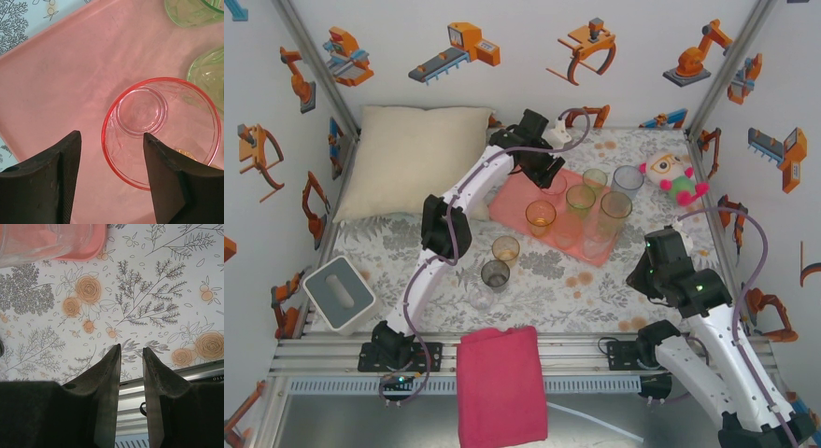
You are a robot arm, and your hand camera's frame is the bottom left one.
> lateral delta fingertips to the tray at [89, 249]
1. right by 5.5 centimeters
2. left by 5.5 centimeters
2
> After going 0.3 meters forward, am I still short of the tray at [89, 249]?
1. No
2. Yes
1
